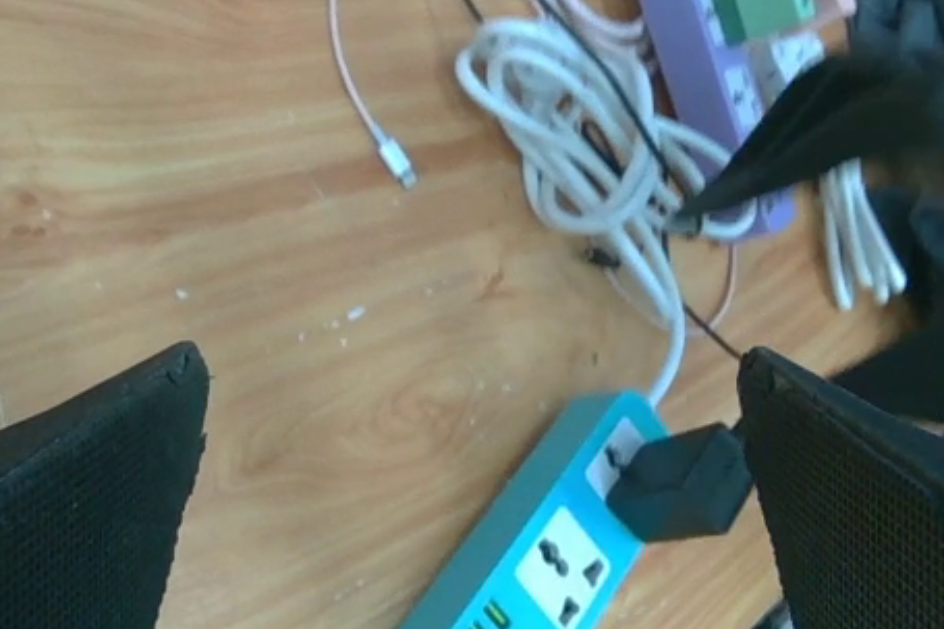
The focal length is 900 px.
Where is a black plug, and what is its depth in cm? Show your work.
Pixel: (683, 488)
Edge pixels: (666, 439), (692, 537)
Size in pixels = √((692 − 666)² + (537 − 439)²) = 101 px
True size ≈ 3.7 cm
Depth = focal length × true size / size in pixels = 900 × 3.7 / 101 = 33.0 cm
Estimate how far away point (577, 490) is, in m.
0.35
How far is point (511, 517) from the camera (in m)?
0.34
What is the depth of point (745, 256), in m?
0.54
